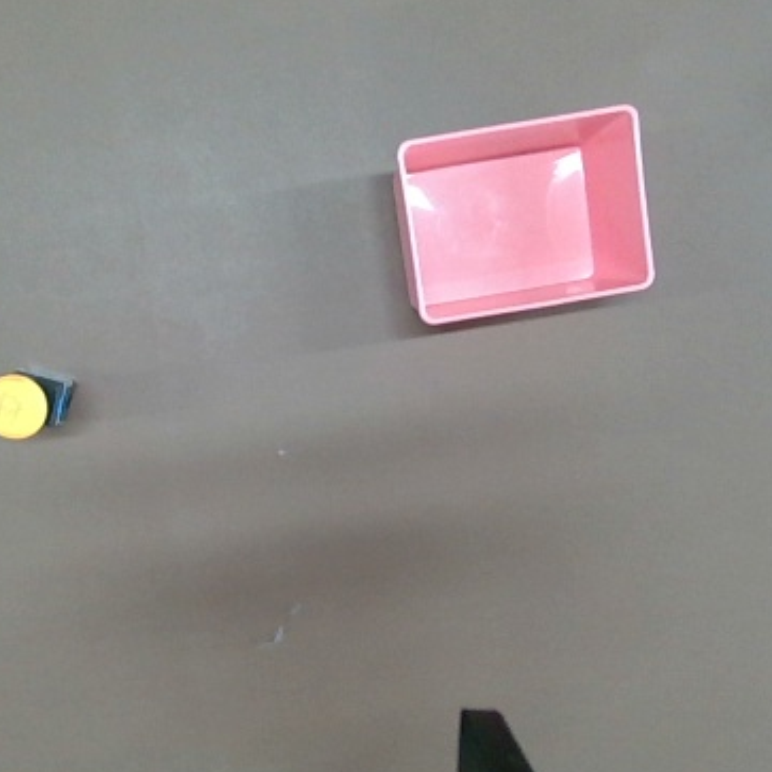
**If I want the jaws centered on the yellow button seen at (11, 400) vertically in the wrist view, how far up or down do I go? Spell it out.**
Four centimetres up.

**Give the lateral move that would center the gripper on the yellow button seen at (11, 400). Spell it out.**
Fifteen centimetres left.

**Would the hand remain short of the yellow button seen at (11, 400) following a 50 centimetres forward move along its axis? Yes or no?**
No.

